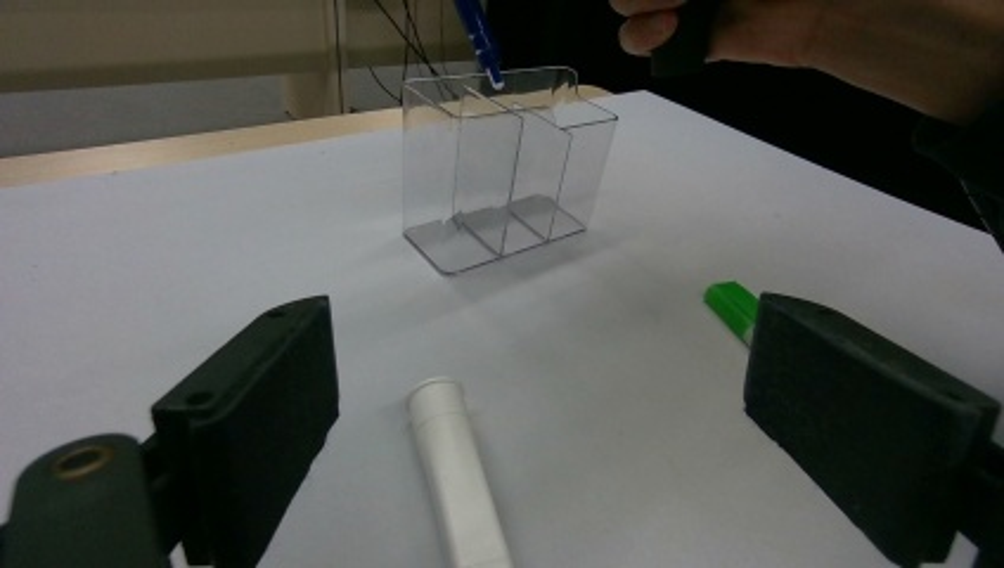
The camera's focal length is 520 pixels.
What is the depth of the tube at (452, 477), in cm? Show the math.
Real size ≈ 2.0 cm
Opposite edges: (428, 485), (481, 470)
Apparent size = √((481 - 428)² + (485 - 470)²) = 55 px
Distance from the camera = focal length · real size / apparent size = 520 · 2.0 / 55 = 18.9 cm
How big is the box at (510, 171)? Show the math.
Real size ≈ 13.3 cm
Opposite edges: (403, 171), (602, 171)
Apparent size = 602 - 403 = 199 px
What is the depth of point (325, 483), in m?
0.206
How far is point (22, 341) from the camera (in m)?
0.241
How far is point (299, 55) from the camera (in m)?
1.637
